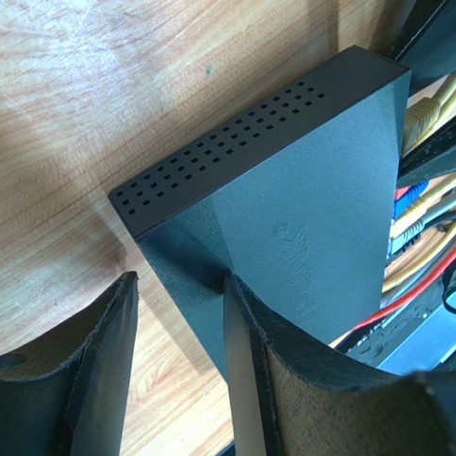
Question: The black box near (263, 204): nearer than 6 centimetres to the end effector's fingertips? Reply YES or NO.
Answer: YES

